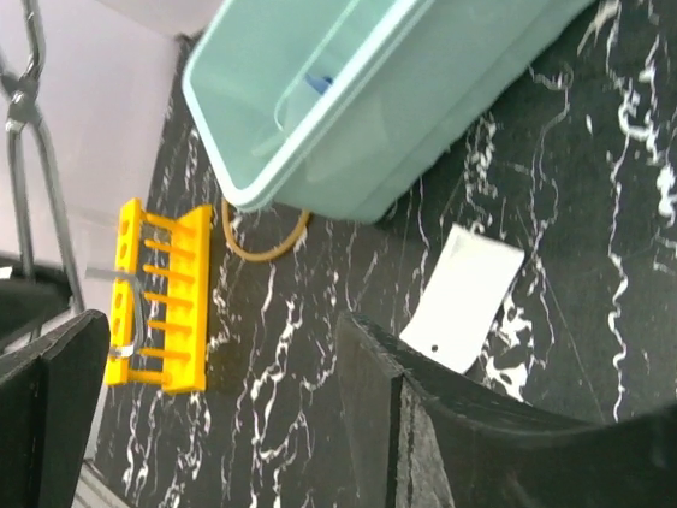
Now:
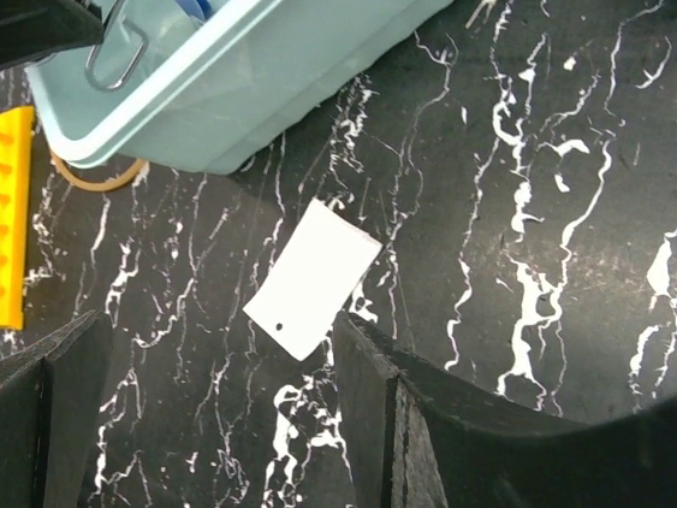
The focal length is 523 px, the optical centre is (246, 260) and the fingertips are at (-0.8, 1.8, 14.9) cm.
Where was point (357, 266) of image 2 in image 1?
[503, 278]
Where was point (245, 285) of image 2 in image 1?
[399, 317]
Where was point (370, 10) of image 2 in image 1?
[477, 51]
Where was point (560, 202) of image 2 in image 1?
out of view
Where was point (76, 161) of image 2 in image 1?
[243, 206]
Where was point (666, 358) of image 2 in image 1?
out of view
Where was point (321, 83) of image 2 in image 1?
[446, 124]
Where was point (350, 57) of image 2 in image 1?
[469, 97]
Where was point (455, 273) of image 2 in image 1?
[606, 268]
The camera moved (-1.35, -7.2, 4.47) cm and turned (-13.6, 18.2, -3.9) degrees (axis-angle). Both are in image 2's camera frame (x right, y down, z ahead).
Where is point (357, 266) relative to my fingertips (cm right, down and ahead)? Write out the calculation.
Same point in image 1: (503, 278)
Lens distortion: small
With the camera's turn undone = (503, 278) rotated by (13.6, -18.2, 3.9) degrees = (324, 167)
Shift in y = 167 - 266 = -99 px
Pixels from centre = 167 - 260 = -93 px
Depth = (focal length × move down - pixels from centre × move ahead) / shift = (523 × (-7.2) - (-93) × 4.47) / (-99) = (-3765.6 - (-415.71)) / (-99) = -3349.89 / (-99) = 33.8 cm
Right of the camera = (x - centre x) × depth / focal length = (357 - 246) × 33.8 / 523 = 7.2 cm
Down from the camera = (y - centre y) × depth / focal length = (266 - 260) × 33.8 / 523 = 0.4 cm
Offset = (right, down, depth) - fingertips = (7.2, 0.4, 33.8) - (-0.8, 1.8, 14.9) = (8.0, -1.4, 18.9) cm
Is that point where the fingertips would close? no
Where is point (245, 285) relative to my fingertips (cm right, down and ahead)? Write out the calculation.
Same point in image 1: (399, 317)
Lens distortion: small
With the camera's turn undone = (399, 317) rotated by (13.6, -18.2, 3.9) degrees = (228, 196)
Shift in y = 196 - 285 = -89 px
Pixels from centre = 196 - 260 = -64 px
Depth = (focal length × move down - pixels from centre × move ahead) / shift = (523 × (-7.2) - (-64) × 4.47) / (-89) = (-3765.6 - (-286.08)) / (-89) = -3479.52 / (-89) = 39.1 cm
Right of the camera = (x - centre x) × depth / focal length = (245 - 246) × 39.1 / 523 = -0.1 cm
Down from the camera = (y - centre y) × depth / focal length = (285 - 260) × 39.1 / 523 = 1.9 cm
Offset = (right, down, depth) - fingertips = (-0.1, 1.9, 39.1) - (-0.8, 1.8, 14.9) = (0.7, 0.1, 24.2) cm
Is that point where the fingertips would close? no
